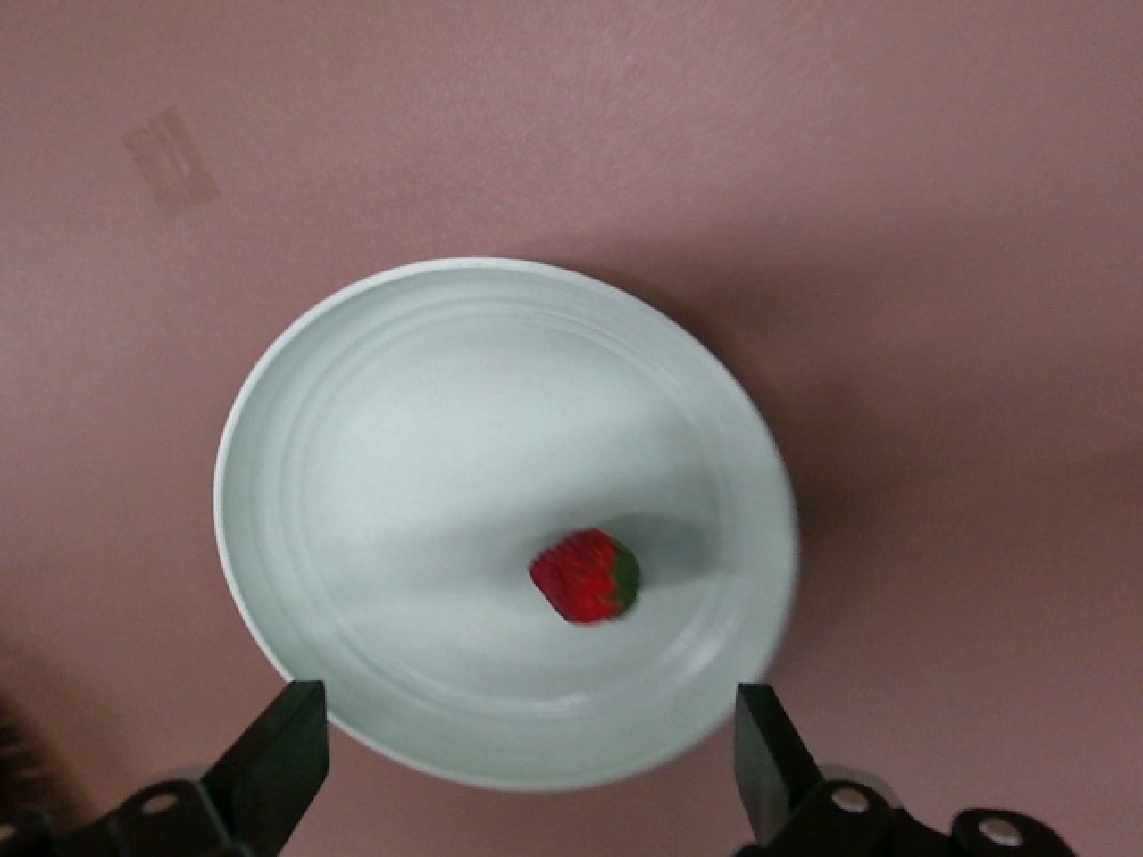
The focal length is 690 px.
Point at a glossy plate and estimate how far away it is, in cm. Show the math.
Location: (356, 465)
Endpoints: (297, 322), (717, 727)
Size in pixels = sqrt((717 - 297)^2 + (727 - 322)^2) = 583 px
Actual size ≈ 19.5 cm
Depth = focal length * actual size / size in pixels = 690 * 19.5 / 583 = 23.1 cm
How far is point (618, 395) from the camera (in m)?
0.232
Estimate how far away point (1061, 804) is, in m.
0.271
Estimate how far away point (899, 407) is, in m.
0.228
